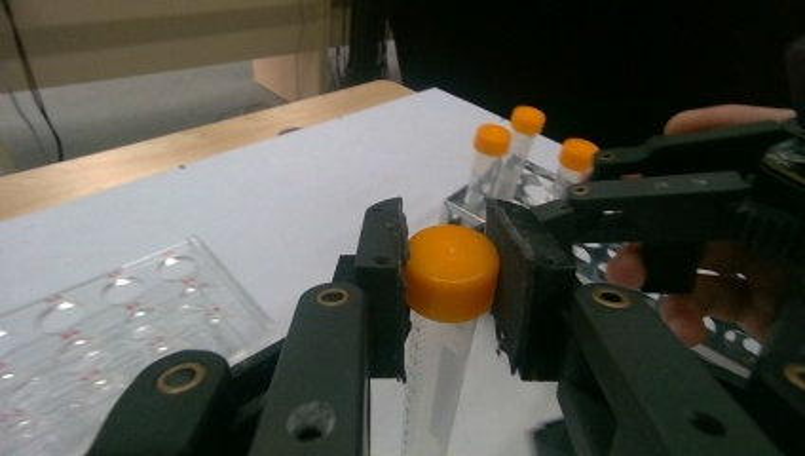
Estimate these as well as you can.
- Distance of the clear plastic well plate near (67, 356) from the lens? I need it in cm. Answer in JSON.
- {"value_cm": 16.3}
